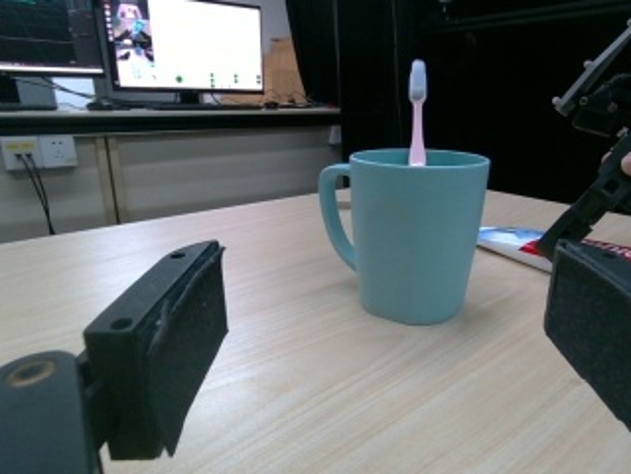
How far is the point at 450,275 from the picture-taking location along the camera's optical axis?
0.255 m

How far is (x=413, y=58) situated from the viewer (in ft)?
4.979

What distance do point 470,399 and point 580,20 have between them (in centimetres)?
133.5

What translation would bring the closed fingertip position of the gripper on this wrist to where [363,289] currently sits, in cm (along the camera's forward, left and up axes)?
(17.0, -1.5, -2.7)

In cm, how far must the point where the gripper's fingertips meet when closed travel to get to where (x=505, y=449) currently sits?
11.5

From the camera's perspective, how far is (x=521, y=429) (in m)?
0.179

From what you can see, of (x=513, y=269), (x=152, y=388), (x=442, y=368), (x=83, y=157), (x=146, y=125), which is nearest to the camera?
(x=152, y=388)

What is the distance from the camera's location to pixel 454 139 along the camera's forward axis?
5.088 ft

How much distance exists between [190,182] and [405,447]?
4.737ft

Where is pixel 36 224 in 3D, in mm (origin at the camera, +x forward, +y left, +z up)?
(1266, 792, 36)

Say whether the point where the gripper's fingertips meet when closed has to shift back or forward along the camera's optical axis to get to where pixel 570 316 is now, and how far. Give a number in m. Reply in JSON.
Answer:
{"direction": "back", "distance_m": 0.027}

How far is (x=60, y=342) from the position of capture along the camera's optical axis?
257 mm

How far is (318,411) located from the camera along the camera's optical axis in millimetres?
195

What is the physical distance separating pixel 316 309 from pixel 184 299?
0.708ft

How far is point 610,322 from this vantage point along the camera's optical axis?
0.243ft

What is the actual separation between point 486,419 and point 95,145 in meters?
1.388

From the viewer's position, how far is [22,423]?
5.3 cm

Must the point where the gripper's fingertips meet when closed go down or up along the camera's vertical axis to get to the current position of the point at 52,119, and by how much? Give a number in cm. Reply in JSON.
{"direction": "up", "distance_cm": 27.5}

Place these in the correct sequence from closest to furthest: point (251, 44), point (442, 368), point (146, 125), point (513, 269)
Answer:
point (442, 368), point (513, 269), point (146, 125), point (251, 44)

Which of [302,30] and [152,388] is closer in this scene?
[152,388]

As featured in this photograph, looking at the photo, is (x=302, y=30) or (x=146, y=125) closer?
(x=146, y=125)

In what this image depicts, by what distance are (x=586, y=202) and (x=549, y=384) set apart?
0.155 metres

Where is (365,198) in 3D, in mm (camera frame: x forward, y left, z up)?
(252, -30, 23)

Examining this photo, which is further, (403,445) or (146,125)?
(146,125)

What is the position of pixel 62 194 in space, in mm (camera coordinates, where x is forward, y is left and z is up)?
(1296, 738, 124)

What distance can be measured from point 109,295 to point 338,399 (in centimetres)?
20.0

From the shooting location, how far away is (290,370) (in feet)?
0.740
